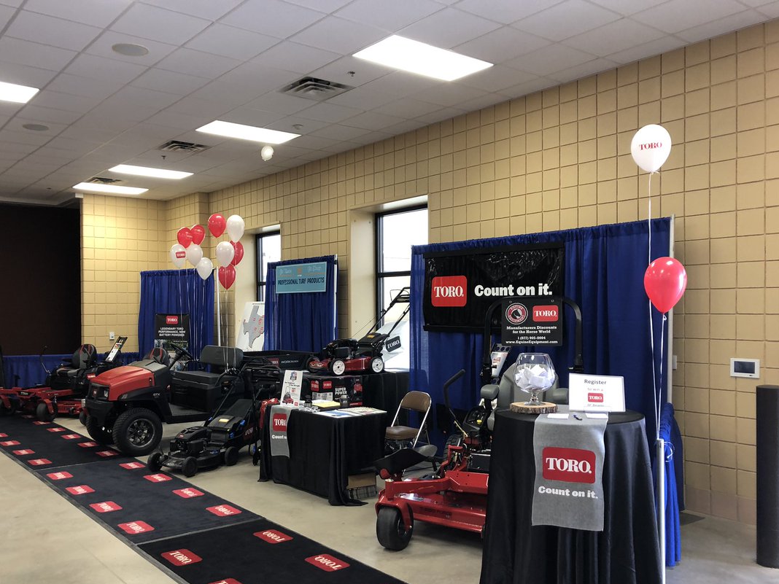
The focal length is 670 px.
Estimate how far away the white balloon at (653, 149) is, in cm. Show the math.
Edges: (651, 124), (651, 173)
Actual size ~ 31.9 cm
Size in the image = 173 - 124 = 49 px
Depth = focal length * actual size / size in the image = 670 * 31.9 / 49 = 436.2 cm
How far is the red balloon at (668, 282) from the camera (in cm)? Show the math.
Edges: (664, 256), (664, 313)
Actual size ~ 34.9 cm
Size in the image = 313 - 256 = 57 px
Depth = focal length * actual size / size in the image = 670 * 34.9 / 57 = 410.2 cm
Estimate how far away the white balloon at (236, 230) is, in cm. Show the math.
Edges: (235, 214), (235, 242)
Actual size ~ 35.7 cm
Size in the image = 242 - 214 = 28 px
Depth = focal length * actual size / size in the image = 670 * 35.7 / 28 = 854.3 cm
